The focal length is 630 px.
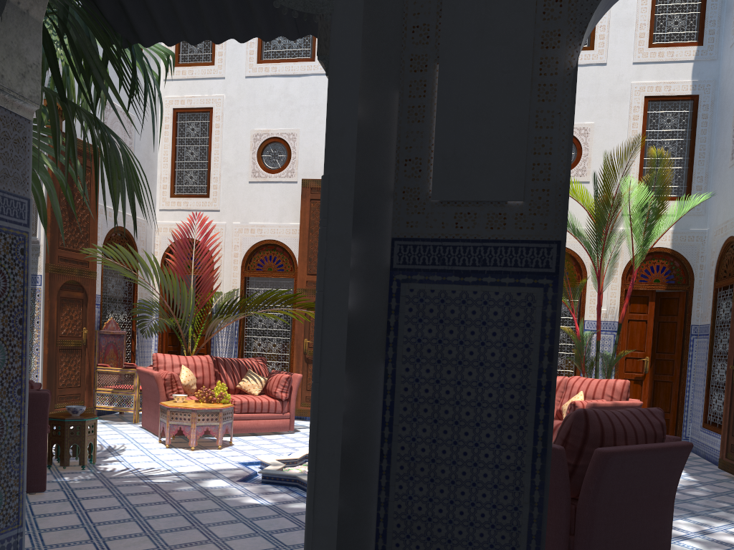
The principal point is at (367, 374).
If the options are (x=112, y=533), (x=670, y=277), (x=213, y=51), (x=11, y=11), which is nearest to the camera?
(x=11, y=11)

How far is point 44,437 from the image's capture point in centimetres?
324

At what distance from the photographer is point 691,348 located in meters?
5.93

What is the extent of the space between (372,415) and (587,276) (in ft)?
15.9

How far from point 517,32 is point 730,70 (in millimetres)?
5017

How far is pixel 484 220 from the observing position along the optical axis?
1.77 metres

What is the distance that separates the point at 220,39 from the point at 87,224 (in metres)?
3.60

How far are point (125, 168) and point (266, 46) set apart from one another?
7434 millimetres

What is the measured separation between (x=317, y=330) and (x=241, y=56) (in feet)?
20.4

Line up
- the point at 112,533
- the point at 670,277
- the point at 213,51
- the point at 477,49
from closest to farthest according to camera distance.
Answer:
the point at 477,49
the point at 112,533
the point at 670,277
the point at 213,51

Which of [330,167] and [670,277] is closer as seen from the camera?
[330,167]

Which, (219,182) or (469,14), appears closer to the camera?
(469,14)

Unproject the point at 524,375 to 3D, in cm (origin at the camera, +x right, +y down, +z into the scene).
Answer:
(44, 0, 176)

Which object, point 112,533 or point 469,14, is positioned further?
point 112,533

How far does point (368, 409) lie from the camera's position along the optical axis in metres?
1.87

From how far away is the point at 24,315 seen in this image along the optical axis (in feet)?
6.78

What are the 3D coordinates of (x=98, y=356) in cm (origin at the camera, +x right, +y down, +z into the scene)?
(-256, -17, 599)

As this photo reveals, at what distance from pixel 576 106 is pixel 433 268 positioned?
515 cm

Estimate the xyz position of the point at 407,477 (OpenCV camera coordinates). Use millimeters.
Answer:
(119, 303, 1843)

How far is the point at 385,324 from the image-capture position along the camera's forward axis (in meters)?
1.85

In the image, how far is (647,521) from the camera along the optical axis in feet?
8.27

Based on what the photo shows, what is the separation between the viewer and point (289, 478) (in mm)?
3839

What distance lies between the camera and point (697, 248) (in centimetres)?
588
